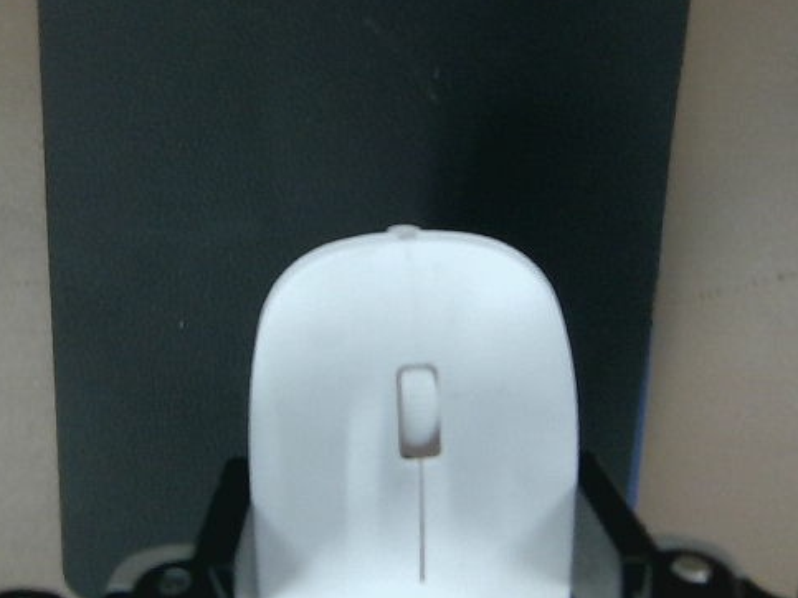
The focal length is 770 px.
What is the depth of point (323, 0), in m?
0.194
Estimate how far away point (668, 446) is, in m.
0.222
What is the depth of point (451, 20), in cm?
19.5
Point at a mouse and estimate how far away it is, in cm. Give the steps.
Pixel: (417, 441)
Opposite edges: (250, 420), (577, 420)
Apparent span = 577 - 250 = 327 px
Physical span ≈ 5.9 cm
Distance from the camera = focal length * physical span / apparent span = 770 * 5.9 / 327 = 13.9 cm
